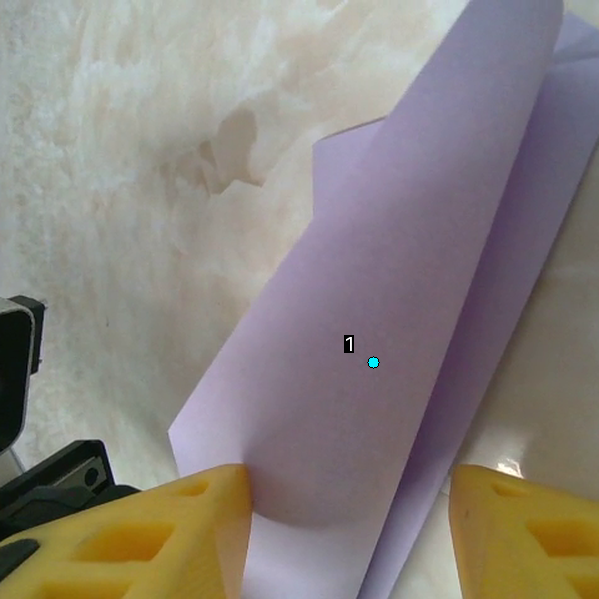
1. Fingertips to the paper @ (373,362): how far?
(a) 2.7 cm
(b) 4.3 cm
(a) 2.7 cm
